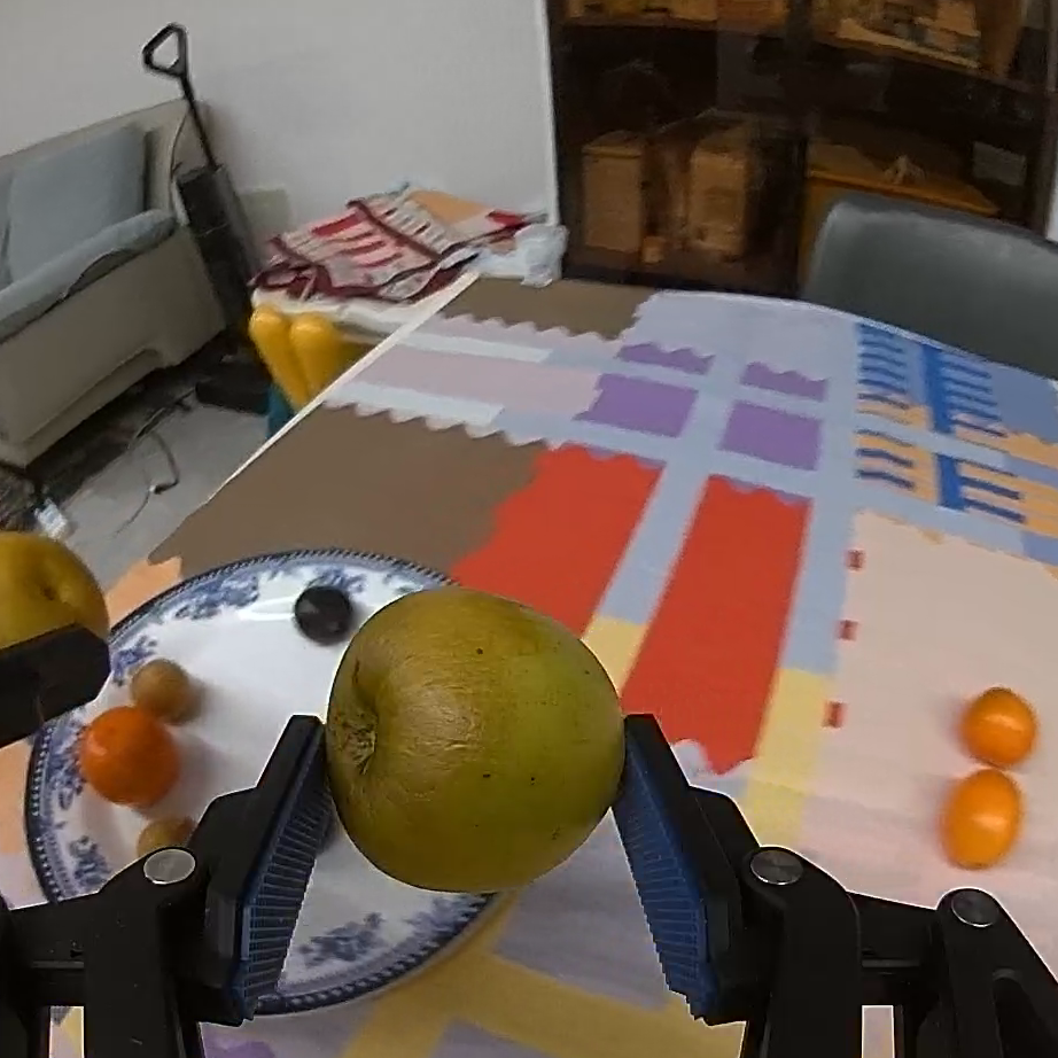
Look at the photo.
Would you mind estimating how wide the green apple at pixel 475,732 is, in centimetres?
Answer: approximately 4.3cm
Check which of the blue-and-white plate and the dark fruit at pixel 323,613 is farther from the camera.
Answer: the dark fruit
